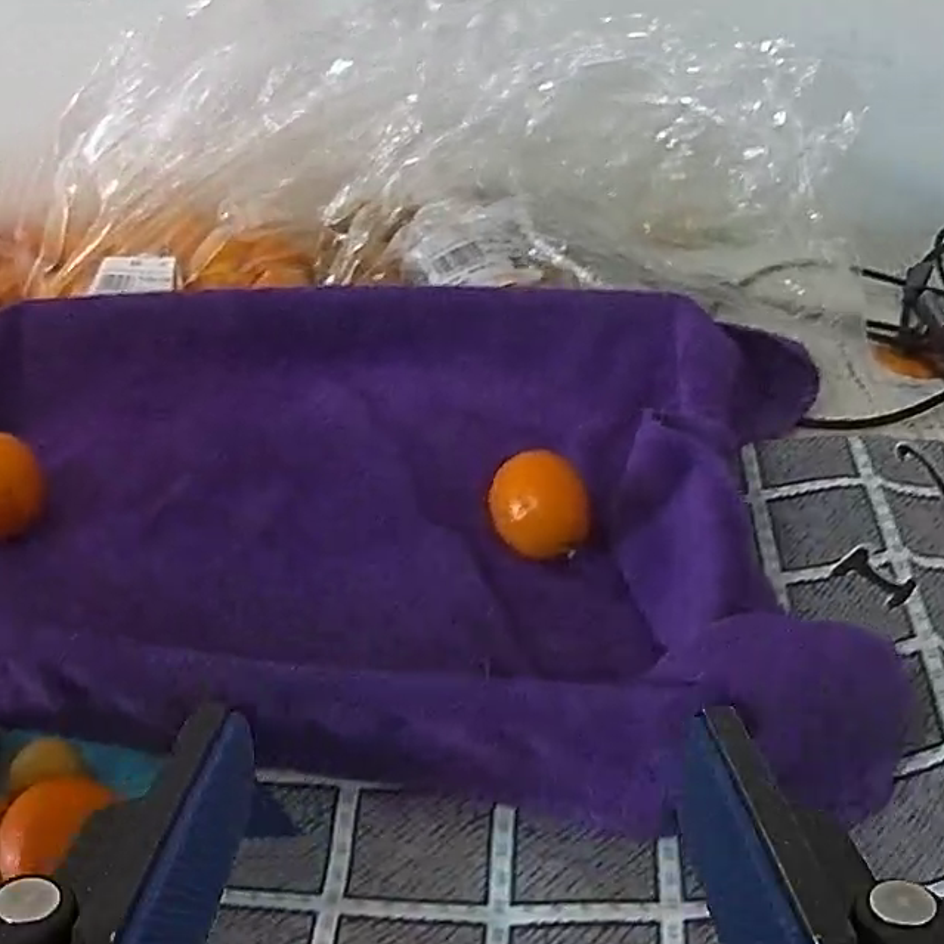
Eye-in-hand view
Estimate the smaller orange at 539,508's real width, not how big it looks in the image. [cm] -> 3.1 cm
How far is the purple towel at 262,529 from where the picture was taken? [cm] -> 31.8 cm
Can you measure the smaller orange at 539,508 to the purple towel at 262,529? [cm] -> 10.1 cm
